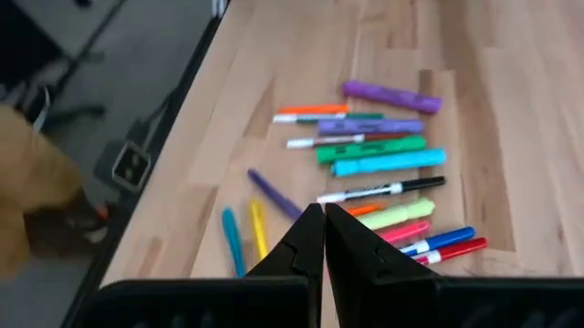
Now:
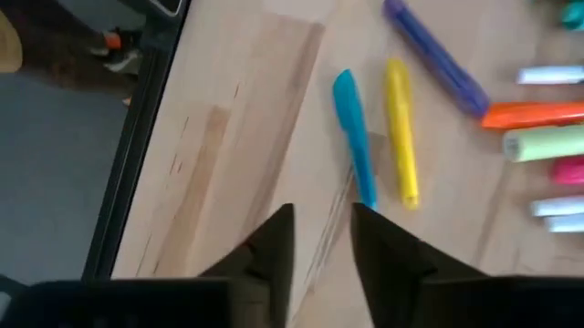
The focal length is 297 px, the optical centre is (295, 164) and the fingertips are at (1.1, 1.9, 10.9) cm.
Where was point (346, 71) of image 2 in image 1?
[228, 208]
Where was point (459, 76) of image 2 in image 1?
[285, 203]
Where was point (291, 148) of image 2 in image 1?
[198, 256]
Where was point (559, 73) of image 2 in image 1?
[334, 196]
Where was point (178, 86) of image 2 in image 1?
[134, 228]
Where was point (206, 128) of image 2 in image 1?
[147, 250]
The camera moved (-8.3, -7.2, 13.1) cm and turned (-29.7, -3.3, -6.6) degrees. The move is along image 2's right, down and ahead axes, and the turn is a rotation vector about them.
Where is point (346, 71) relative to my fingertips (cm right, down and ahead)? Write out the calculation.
Match in image 1: (228, 208)
Lens distortion: small
With the camera's turn undone = (228, 208) rotated by (29.7, 3.3, 6.6) degrees = (247, 41)
Disparity in x = 247 - 346 = -99 px
Pixels from centre = 247 - 295 = -48 px
Depth = (focal length * move right - pixels from centre * move ahead) / disparity = (297 * (-8.3) - (-48) * 13.1) / (-99) = (-2465.1 - (-628.8)) / (-99) = -1836.3 / (-99) = 18.5 cm
Right of the camera = (x - centre x) * depth / focal length = (346 - 295) * 18.5 / 297 = 3.2 cm
Down from the camera = (y - centre y) * depth / focal length = (71 - 164) * 18.5 / 297 = -5.8 cm
Offset = (right, down, depth) - fingertips = (3.2, -5.8, 18.5) - (1.1, 1.9, 10.9) = (2.1, -7.7, 7.6) cm
Is that point where the fingertips would close? no
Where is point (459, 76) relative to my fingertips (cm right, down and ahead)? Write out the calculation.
Match in image 1: (285, 203)
Lens distortion: small
With the camera's turn undone = (285, 203) rotated by (29.7, 3.3, 6.6) degrees = (307, 43)
Disparity in x = 307 - 459 = -152 px
Pixels from centre = 307 - 295 = 12 px
Depth = (focal length * move right - pixels from centre * move ahead) / disparity = (297 * (-8.3) - 12 * 13.1) / (-152) = (-2465.1 - 157.2) / (-152) = -2622.3 / (-152) = 17.3 cm
Right of the camera = (x - centre x) * depth / focal length = (459 - 295) * 17.3 / 297 = 9.6 cm
Down from the camera = (y - centre y) * depth / focal length = (76 - 164) * 17.3 / 297 = -5.1 cm
Offset = (right, down, depth) - fingertips = (9.6, -5.1, 17.3) - (1.1, 1.9, 10.9) = (8.5, -7.0, 6.4) cm
Is that point where the fingertips would close? no
